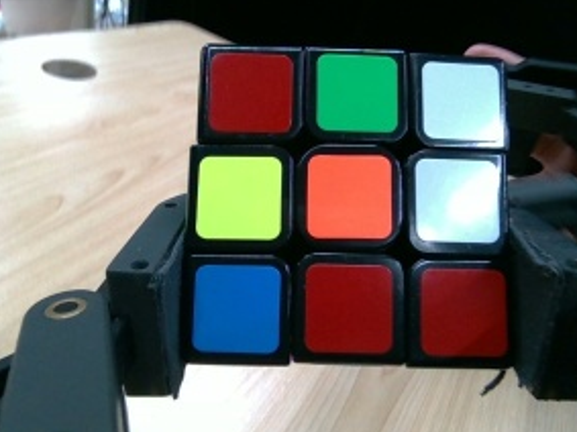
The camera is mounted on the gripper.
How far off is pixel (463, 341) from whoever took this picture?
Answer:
81 millimeters
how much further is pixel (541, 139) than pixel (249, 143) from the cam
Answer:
132 millimeters
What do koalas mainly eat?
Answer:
Koalas mainly eat eucalyptus leaves.
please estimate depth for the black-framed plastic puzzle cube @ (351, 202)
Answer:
84 millimeters
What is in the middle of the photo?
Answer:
a Rubik's-style puzzle cube
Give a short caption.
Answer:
Scrambled puzzle cube held by a gripper
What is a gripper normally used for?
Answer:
grasping and holding objects
